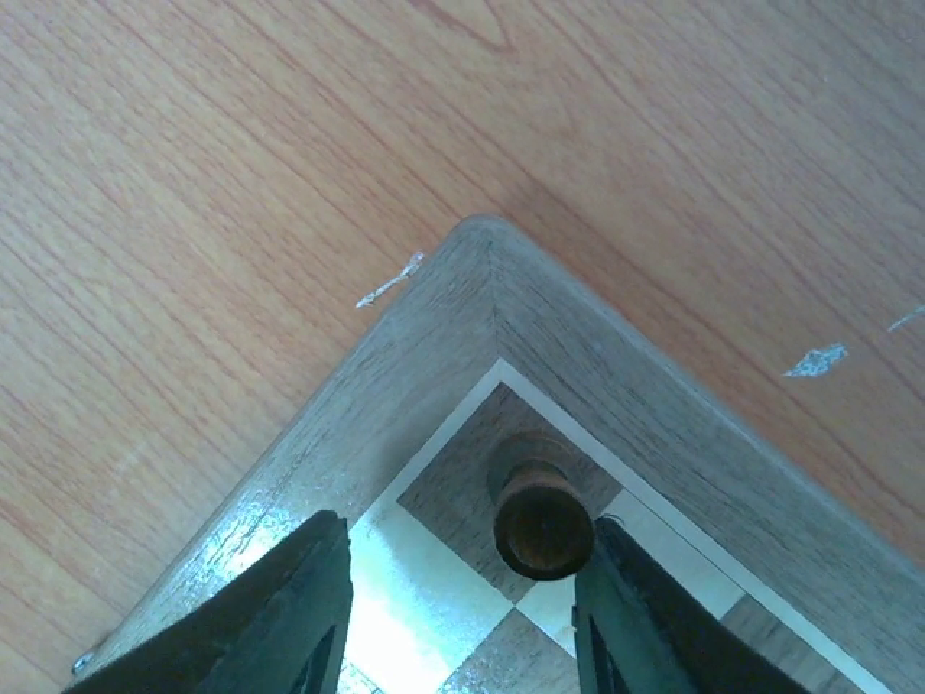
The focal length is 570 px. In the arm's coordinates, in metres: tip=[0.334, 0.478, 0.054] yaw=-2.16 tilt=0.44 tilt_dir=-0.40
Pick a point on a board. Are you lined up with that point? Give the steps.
Board: pixel (435, 362)
Where the gripper would land: (475, 524)
Error right in the image ≈ -0.007 m
Error up in the image ≈ 0.030 m
Image right, in the arm's axes = (cos(yaw), sin(yaw)) = (cos(-2.16), sin(-2.16)) = (-0.556, -0.831)
Image up, in the arm's axes = (-sin(yaw), cos(yaw)) = (0.831, -0.556)
Move = error right × image right + error up × image up = -0.007 × (-0.556, -0.831) + 0.030 × (0.831, -0.556) = (0.029, -0.011) m
Goal = tip + move = (0.334, 0.478) + (0.029, -0.011) = (0.363, 0.467) m
Length of the move = √(0.029² + (-0.011)²) = 0.031 m
Lined up (within 0.02 m)? 0.031 ≥ 0.02, so no
